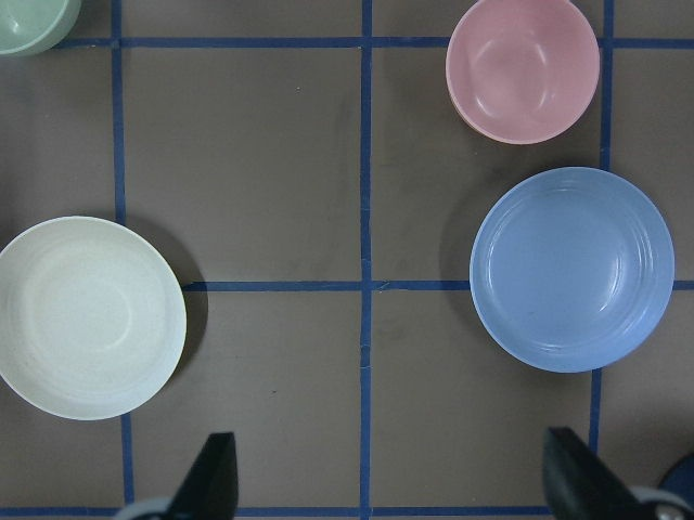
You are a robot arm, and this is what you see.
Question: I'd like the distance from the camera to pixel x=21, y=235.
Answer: 18.8 in.

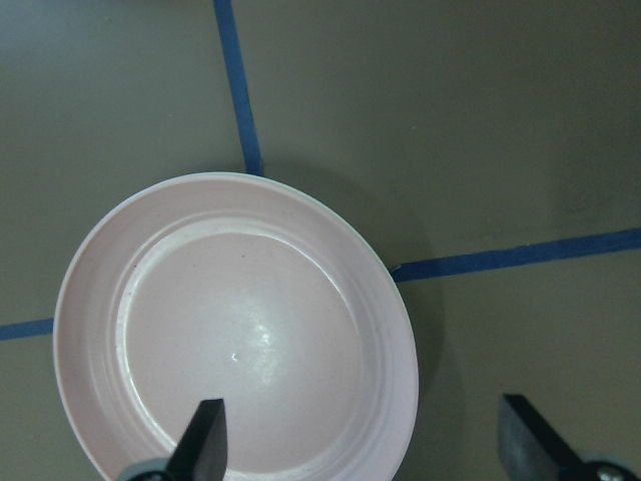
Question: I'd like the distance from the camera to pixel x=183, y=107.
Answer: 10.4 in.

